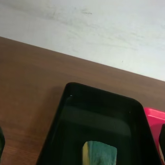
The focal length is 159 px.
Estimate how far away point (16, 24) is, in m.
0.573
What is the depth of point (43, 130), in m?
0.294
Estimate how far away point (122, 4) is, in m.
0.518
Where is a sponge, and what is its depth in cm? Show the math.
Position in the image: (98, 153)
Edges: (82, 152), (116, 152)
Apparent span = 116 - 82 = 34 px
True span ≈ 5.6 cm
Distance from the camera = focal length · true span / apparent span = 159 · 5.6 / 34 = 26.2 cm
